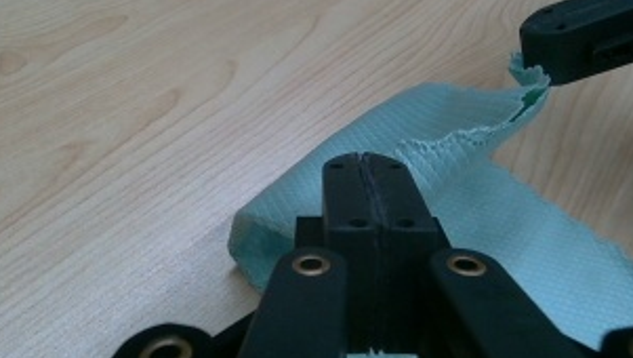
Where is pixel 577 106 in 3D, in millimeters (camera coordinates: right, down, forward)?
(149, -42, 259)

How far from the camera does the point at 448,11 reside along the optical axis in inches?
11.41

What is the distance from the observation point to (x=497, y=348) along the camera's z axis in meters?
0.053

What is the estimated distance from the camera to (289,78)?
0.228 metres

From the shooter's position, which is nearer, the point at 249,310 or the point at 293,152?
the point at 249,310

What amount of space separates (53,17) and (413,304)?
0.229 metres

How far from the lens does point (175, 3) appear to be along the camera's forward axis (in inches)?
9.65

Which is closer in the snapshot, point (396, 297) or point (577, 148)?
point (396, 297)

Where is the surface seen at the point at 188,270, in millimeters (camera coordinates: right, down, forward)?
(-46, 33, 164)

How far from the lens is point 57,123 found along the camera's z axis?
18.8 centimetres

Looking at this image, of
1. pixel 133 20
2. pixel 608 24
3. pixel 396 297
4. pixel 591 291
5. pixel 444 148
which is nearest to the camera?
pixel 396 297

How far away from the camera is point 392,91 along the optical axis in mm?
237

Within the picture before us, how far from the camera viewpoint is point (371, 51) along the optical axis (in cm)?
25.2

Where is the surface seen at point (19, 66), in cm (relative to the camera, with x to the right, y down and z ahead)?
(-13.3, -5.0, 20.1)

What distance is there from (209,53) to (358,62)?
7.9 cm

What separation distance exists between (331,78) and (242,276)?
0.377ft

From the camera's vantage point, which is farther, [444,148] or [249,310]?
[249,310]

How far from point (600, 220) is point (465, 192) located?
0.226 ft

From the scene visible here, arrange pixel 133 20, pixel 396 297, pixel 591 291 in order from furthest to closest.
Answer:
pixel 133 20 → pixel 591 291 → pixel 396 297

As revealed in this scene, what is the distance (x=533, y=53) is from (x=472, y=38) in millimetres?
132

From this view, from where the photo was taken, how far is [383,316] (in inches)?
3.08

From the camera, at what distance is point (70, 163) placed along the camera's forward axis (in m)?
0.179

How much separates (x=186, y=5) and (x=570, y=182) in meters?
0.219
